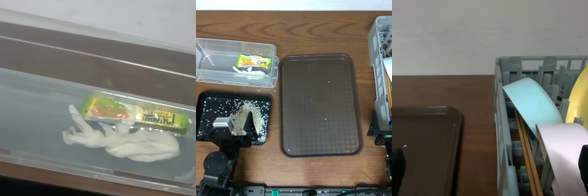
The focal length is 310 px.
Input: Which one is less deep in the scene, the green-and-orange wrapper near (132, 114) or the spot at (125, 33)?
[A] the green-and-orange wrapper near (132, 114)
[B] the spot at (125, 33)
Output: A
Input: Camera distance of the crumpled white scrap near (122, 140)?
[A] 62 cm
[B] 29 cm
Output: B
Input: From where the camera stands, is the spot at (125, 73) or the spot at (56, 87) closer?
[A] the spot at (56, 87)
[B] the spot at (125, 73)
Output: A
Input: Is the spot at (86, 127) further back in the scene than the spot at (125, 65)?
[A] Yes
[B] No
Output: B
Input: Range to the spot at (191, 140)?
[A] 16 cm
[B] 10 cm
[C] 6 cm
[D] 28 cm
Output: D
